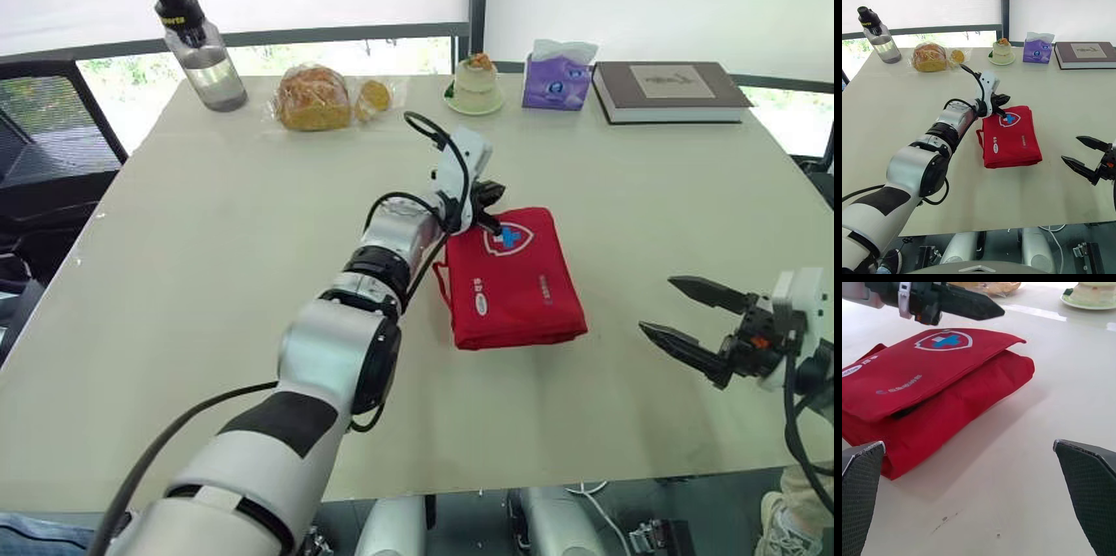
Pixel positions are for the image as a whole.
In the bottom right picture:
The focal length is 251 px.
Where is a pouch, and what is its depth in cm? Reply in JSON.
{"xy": [923, 378], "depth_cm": 21.5}
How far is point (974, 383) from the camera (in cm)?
22.5
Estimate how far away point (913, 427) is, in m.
0.192
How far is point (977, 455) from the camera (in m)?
0.218
